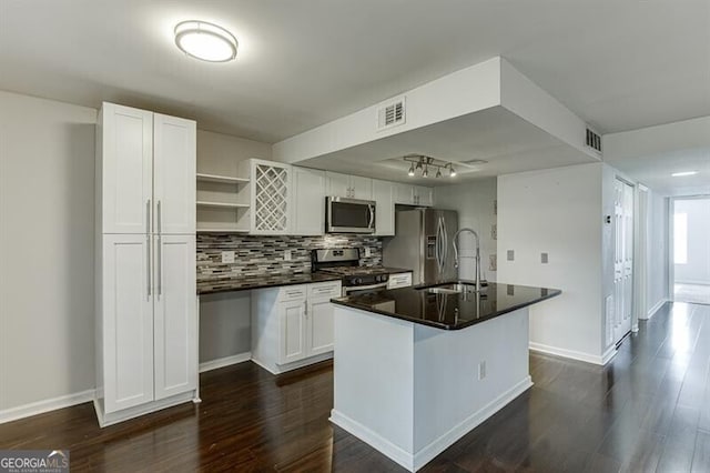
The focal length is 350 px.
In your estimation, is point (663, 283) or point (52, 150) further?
point (663, 283)

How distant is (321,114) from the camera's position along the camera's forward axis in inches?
124

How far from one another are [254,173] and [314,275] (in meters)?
1.30

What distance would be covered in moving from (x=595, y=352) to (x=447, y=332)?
247cm

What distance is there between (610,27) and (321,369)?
11.4 ft

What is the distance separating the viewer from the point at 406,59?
2.16 m

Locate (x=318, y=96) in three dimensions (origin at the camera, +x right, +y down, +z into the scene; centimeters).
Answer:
(-28, -108, 272)

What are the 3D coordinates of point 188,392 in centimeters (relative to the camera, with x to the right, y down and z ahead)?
(-139, 129, 294)

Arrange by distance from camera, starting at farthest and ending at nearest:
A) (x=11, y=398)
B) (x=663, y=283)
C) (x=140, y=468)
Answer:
(x=663, y=283) → (x=11, y=398) → (x=140, y=468)

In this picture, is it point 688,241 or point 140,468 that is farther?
point 688,241

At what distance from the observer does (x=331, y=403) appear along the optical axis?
114 inches

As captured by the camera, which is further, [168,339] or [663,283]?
[663,283]

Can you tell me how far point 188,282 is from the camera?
9.56 feet

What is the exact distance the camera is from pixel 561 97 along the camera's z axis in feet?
8.98

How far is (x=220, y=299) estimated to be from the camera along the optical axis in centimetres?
371

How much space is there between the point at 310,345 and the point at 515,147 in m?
2.74

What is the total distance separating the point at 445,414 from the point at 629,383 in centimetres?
214

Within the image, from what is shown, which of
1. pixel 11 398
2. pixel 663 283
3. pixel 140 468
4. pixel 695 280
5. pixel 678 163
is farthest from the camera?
pixel 695 280

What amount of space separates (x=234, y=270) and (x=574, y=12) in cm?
347

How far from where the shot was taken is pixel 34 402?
2.73m

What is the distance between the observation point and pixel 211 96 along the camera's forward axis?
2.74 meters

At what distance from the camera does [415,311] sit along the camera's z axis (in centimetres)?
214

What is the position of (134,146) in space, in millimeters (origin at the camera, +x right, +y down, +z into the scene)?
(-1657, -680, 2660)
